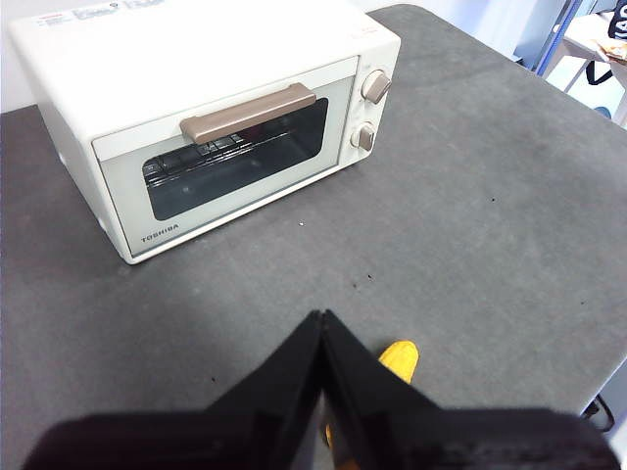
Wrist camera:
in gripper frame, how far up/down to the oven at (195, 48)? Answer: Shift 90 mm up.
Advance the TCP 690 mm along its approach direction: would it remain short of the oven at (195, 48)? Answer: nope
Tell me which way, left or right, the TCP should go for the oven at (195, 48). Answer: From what I can see, left.
